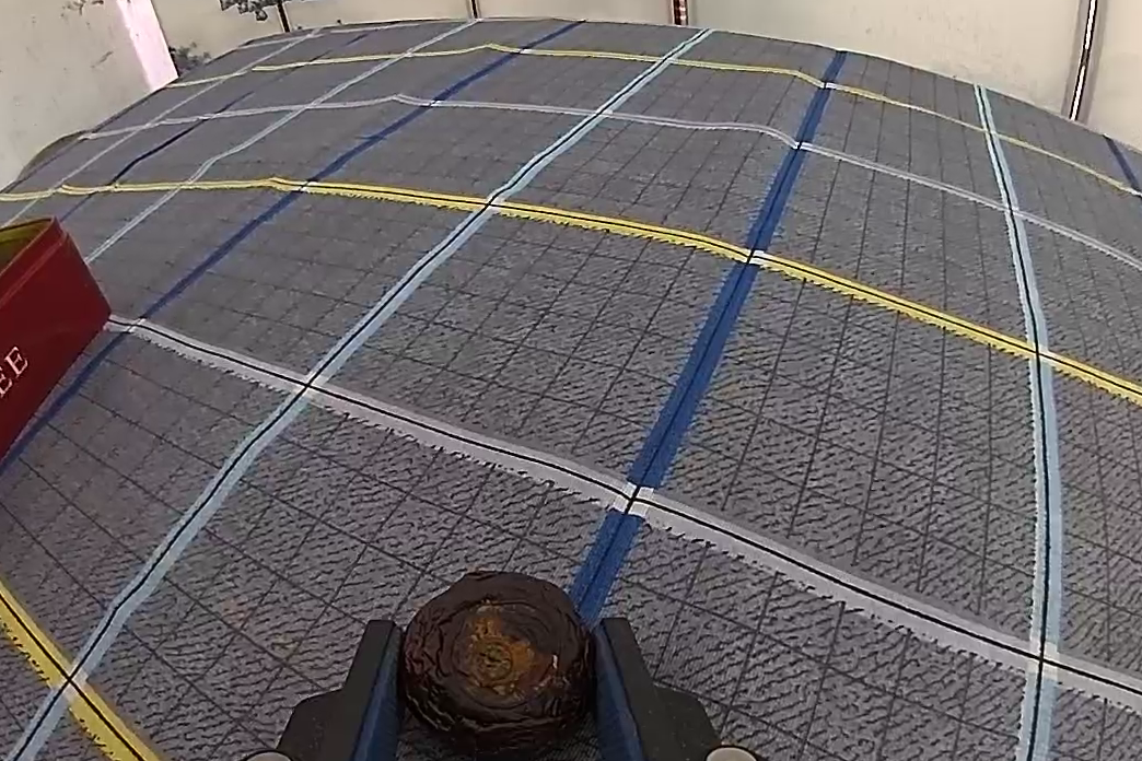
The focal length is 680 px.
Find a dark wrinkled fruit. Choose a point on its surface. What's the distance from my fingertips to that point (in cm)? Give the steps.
Where the fingertips would meet: pixel (500, 653), depth ≈ 12.9 cm
Dark wrinkled fruit: pixel (498, 655), depth ≈ 11.0 cm
Forward = object depth − fingertip depth = 11.0 − 12.9 = -1.9 cm
Right of the fingertips ≈ -0.1 cm
Down from the fingertips ≈ -0.5 cm
Straight-line distance = √(forward² + right² + down²) = √((-1.9)² + (-0.1)² + (-0.5)²) = 2.0 cm
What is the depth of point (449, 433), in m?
0.175
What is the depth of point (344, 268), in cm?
23.8
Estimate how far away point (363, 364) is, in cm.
19.8
